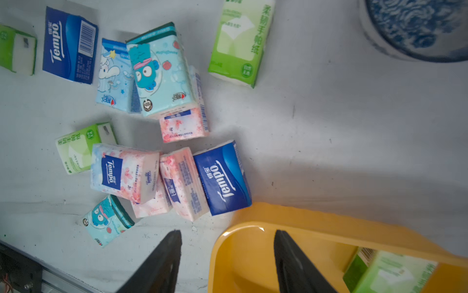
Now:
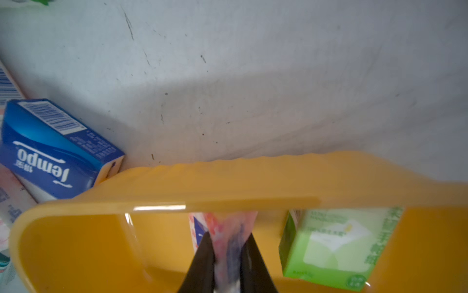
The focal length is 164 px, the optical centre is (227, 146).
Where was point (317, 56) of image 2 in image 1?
[395, 159]
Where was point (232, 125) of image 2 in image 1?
[333, 180]
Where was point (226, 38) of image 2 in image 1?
[347, 135]
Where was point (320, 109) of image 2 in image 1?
[390, 187]
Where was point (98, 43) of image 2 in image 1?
[270, 113]
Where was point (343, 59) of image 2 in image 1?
[409, 166]
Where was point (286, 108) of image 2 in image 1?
[370, 181]
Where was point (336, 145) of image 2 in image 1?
[395, 211]
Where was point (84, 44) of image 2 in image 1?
[261, 111]
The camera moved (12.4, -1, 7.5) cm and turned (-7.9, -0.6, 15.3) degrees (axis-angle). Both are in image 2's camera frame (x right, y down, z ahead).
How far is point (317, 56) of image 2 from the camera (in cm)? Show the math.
In image 1: (395, 159)
Lens distortion: small, but non-square pixels can throw off triangulation
Estimated depth ≈ 9.6 cm
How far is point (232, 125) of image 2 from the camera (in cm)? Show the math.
In image 1: (333, 180)
Lens distortion: small
Without the rotation = (333, 180) rotated by (7.9, 0.6, -15.3) degrees = (337, 128)
Shift in x = 337 - 232 = 105 px
Pixels from centre = 337 - 227 = 110 px
Depth = (focal length · move right - pixels from centre · move ahead) / shift = (164 · 12.4 - 110 · 7.5) / 105 = (2033.6 - 825) / 105 = 1208.6 / 105 = 11.5 cm
